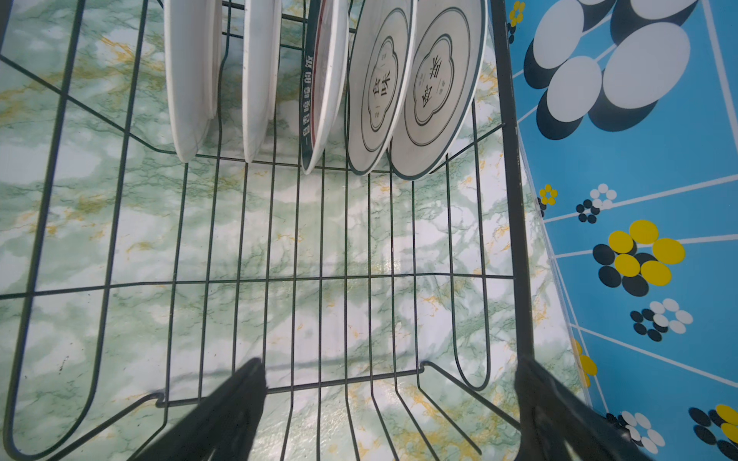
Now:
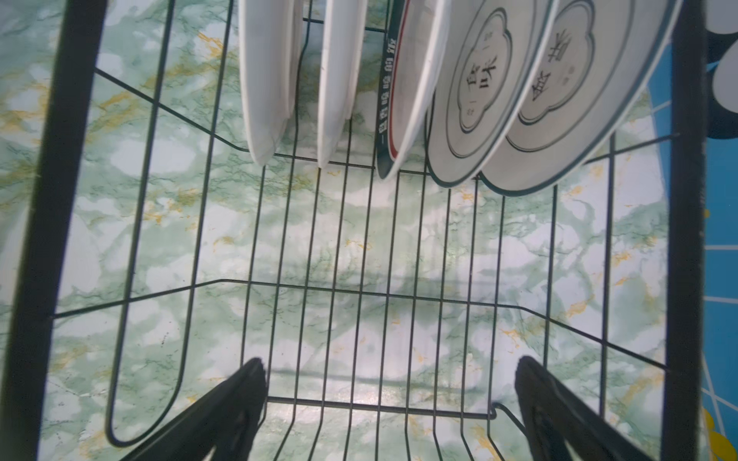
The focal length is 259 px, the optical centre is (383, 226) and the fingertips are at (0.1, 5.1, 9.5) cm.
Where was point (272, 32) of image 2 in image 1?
[194, 39]
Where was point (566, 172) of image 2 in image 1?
[444, 156]
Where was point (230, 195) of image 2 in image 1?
[146, 200]
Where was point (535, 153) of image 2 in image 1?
[427, 146]
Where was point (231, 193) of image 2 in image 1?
[148, 198]
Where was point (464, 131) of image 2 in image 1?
[374, 130]
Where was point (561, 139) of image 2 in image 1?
[441, 134]
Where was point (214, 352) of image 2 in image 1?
[132, 368]
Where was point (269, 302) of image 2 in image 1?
[197, 304]
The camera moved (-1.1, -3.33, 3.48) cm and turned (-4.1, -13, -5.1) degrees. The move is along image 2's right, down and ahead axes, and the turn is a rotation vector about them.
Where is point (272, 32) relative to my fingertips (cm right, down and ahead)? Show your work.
Same point in image 1: (194, 39)
Lens distortion: small, but non-square pixels can throw off triangulation
Depth ≈ 14.9 cm
Right of the camera ≈ -6.4 cm
Down from the camera ≈ -10.5 cm
Offset = (right, down, depth) - fingertips = (-6.4, -10.5, 14.9) - (0.1, 5.1, 9.5) = (-6.5, -15.6, 5.4) cm
Between the fingers? no
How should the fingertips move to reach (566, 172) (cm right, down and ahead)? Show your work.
Same point in image 1: (444, 156)
Lens distortion: small
Corrected for the turn = (444, 156) rotated by (4.1, 13, 5.1) degrees = (521, 138)
Shift in x = 521 - 566 = -45 px
Pixels from centre = 521 - 383 = 138 px
Depth = (focal length · move right - pixels from centre · move ahead) / shift = (259 · (-1.1) - 138 · 3.48) / (-45) = (-284.9 - 480.24) / (-45) = -765.14 / (-45) = 17.0 cm
Right of the camera ≈ 12.0 cm
Down from the camera ≈ -3.3 cm
Offset = (right, down, depth) - fingertips = (12.0, -3.3, 17.0) - (0.1, 5.1, 9.5) = (11.9, -8.4, 7.5) cm
Between the fingers? no
